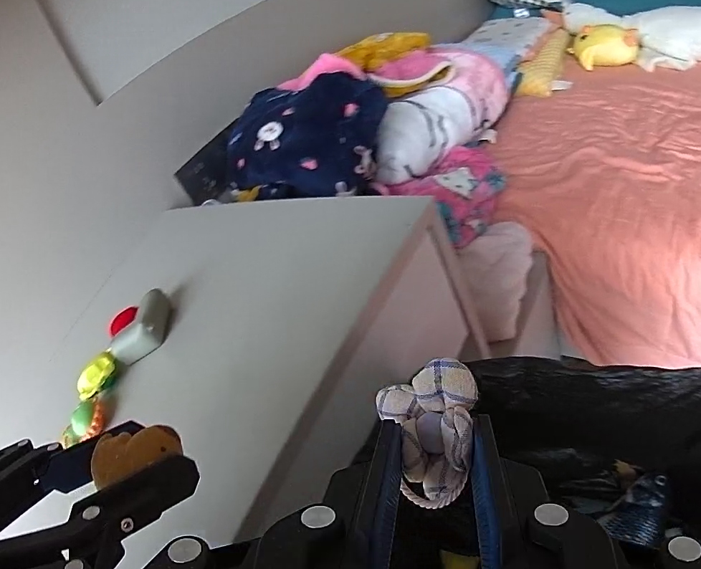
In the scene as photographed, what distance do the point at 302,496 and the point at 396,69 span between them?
0.738m

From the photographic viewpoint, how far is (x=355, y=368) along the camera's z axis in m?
0.310

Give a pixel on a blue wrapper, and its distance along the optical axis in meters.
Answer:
(636, 504), 0.316 meters

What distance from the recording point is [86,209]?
0.564 meters

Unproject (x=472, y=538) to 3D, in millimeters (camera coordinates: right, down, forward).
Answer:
(119, 267, 393)

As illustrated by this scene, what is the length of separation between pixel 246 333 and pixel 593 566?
1.060 feet

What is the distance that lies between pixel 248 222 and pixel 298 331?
0.212 meters

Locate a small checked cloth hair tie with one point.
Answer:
[432, 421]

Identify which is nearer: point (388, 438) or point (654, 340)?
point (388, 438)

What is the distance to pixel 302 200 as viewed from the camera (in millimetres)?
467

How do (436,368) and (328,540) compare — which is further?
(436,368)

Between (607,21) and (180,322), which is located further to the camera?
(607,21)

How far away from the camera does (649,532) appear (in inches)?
11.28

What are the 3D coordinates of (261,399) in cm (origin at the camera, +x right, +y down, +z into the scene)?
(-6.3, 7.8, 29.4)

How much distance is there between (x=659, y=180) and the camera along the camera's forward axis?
0.638 metres

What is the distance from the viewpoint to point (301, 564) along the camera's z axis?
6.2 centimetres

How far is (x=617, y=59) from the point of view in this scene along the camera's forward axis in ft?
3.196

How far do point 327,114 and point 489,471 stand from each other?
56.4 cm

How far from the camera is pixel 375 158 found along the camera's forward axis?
0.668 m
